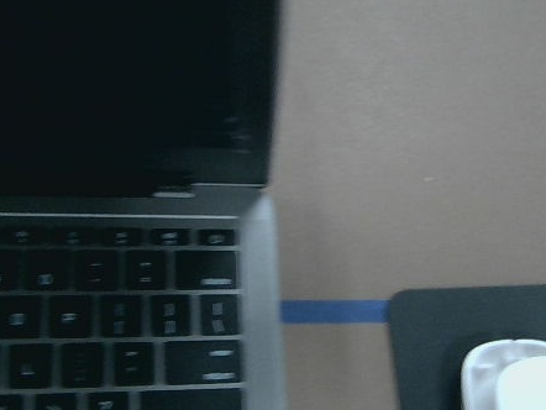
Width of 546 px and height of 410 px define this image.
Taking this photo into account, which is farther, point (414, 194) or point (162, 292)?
point (414, 194)

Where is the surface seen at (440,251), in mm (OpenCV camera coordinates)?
(75, 21, 252)

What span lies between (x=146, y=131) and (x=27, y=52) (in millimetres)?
51

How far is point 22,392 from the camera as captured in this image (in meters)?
0.223

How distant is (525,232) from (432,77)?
8.5 cm

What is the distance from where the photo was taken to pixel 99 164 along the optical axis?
0.230 metres

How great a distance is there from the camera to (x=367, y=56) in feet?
0.896

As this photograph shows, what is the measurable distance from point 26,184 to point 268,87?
11.8 cm

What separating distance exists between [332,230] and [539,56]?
13.8 cm

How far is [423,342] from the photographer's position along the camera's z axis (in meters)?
0.240

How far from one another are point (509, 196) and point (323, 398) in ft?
0.413

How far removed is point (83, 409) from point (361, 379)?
0.109m

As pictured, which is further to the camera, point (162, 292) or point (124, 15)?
point (162, 292)

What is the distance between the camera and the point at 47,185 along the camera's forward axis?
0.242 meters

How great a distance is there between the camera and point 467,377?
0.234m

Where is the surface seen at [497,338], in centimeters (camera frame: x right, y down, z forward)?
(9.8, 5.9, 24.2)

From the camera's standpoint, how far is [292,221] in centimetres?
24.9

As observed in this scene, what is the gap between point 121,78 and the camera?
17.7 centimetres

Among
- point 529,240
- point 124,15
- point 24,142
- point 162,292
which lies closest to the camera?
point 124,15

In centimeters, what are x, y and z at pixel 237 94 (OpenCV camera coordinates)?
(-1.1, -3.5, 18.5)

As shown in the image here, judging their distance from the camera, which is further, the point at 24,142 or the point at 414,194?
the point at 414,194

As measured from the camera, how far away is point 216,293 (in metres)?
0.235

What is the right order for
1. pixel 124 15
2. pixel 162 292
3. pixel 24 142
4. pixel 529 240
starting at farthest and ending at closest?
pixel 529 240 > pixel 162 292 > pixel 24 142 > pixel 124 15
